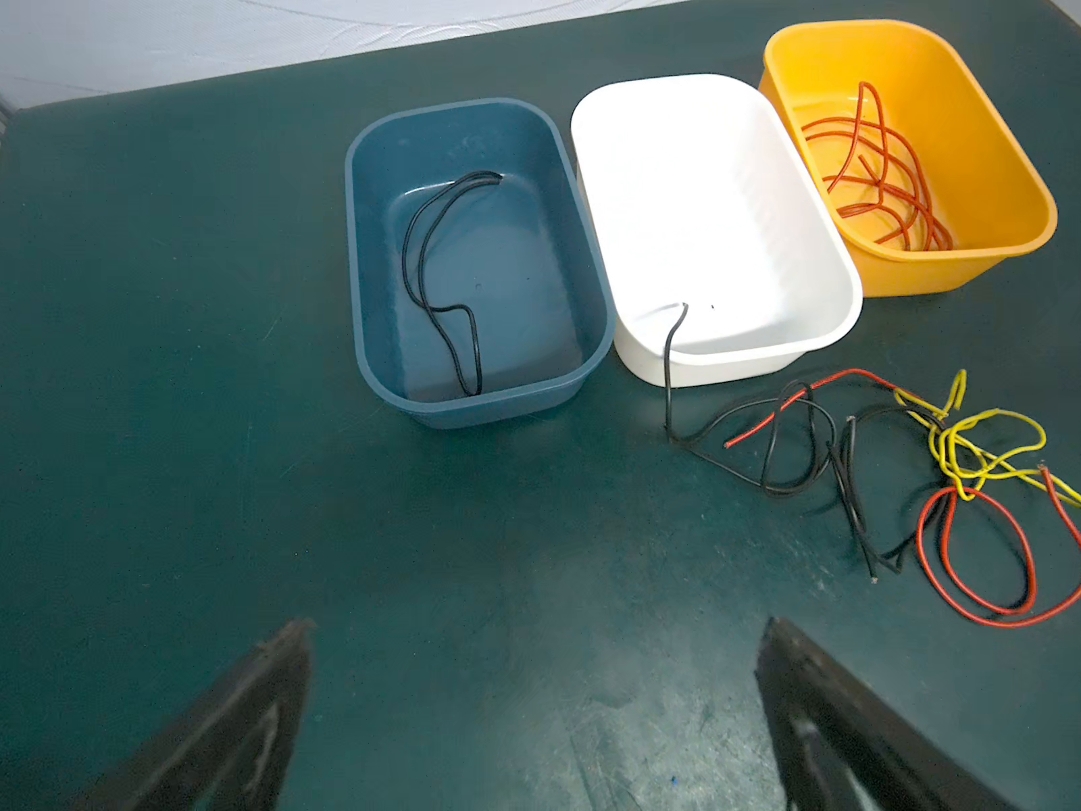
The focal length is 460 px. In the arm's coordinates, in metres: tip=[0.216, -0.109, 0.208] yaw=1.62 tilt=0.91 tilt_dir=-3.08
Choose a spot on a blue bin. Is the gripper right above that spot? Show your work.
Blue bin: pixel (514, 260)
Where the gripper would land: (528, 630)
Error right in the picture ≈ -0.011 m
Error up in the picture ≈ 0.259 m
Picture right, in the arm's axes = (cos(yaw), sin(yaw)) = (cos(1.62), sin(1.62)) = (-0.049, 0.999)
Picture up, in the arm's axes = (-sin(yaw), cos(yaw)) = (-0.999, -0.049)
Move = error right × picture right + error up × picture up = -0.011 × (-0.049, 0.999) + 0.259 × (-0.999, -0.049) = (-0.258, -0.024) m
Target = tip + move = (0.216, -0.109) + (-0.258, -0.024) = (-0.042, -0.133) m
Length of the move = √((-0.258)² + (-0.024)²) = 0.259 m
Lined up (within 0.02 m)? 0.259 ≥ 0.02, so no
